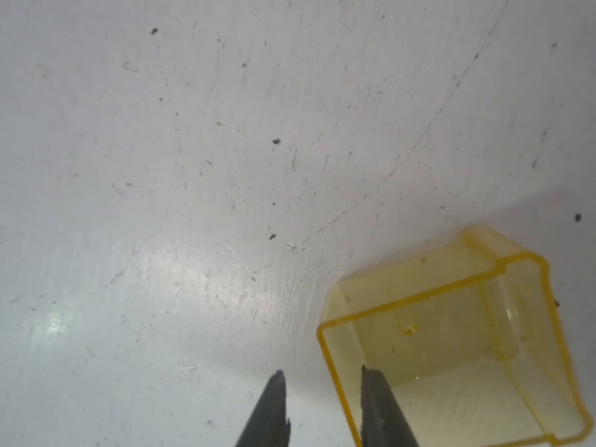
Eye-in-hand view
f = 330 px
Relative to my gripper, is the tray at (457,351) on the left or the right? right
